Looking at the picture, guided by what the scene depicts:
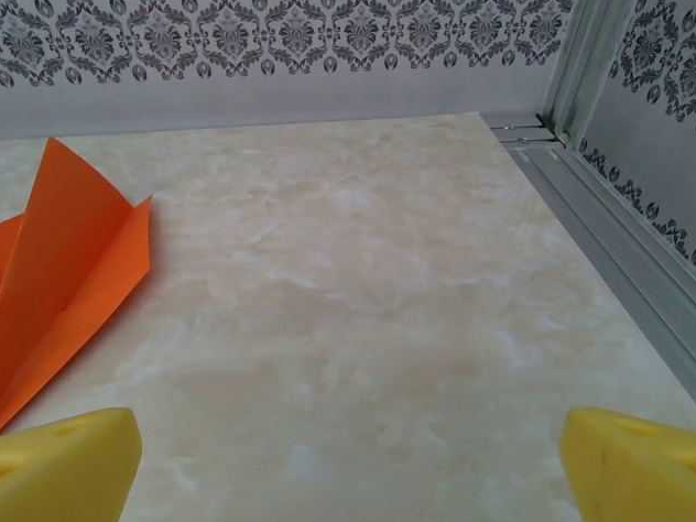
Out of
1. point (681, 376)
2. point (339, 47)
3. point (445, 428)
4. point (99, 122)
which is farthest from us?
point (99, 122)

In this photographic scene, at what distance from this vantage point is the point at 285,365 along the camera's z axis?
219 mm

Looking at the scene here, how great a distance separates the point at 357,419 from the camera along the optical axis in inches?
7.85

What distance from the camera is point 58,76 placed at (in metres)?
0.391

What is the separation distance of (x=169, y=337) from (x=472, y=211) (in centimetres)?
21.9

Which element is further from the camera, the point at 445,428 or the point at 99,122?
the point at 99,122

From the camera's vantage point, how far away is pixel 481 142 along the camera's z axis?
0.392 m

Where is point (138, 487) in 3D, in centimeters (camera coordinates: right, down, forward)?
(-8.6, 9.3, 17.5)

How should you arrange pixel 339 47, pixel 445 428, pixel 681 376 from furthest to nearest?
pixel 339 47 → pixel 681 376 → pixel 445 428

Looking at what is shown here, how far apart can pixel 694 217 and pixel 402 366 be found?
0.933ft

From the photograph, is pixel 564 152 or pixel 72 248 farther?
pixel 564 152

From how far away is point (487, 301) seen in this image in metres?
0.254

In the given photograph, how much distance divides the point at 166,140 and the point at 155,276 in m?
0.171

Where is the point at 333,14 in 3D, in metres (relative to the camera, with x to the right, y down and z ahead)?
(-0.013, -0.212, 0.373)

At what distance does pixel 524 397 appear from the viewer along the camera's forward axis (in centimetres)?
20.9

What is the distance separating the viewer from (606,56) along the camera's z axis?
1.337 feet

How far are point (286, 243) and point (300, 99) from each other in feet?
0.647

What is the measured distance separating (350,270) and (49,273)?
169 mm

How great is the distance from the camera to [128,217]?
302 mm

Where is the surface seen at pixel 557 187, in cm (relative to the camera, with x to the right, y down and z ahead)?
(16.7, -5.8, 34.2)

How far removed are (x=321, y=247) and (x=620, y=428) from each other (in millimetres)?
221

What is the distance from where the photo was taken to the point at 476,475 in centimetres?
18.2

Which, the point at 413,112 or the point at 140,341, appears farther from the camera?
the point at 413,112
